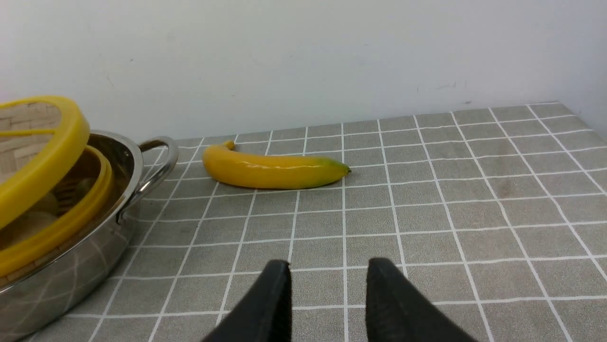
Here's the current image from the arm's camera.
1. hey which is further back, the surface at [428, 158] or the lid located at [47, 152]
the surface at [428, 158]
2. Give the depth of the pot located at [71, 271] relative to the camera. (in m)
0.334 metres
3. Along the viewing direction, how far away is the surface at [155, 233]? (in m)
0.436 metres
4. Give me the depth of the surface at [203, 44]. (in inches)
20.0 inches
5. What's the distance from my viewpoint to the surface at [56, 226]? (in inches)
13.1 inches
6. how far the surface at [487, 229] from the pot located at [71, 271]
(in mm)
338 millimetres
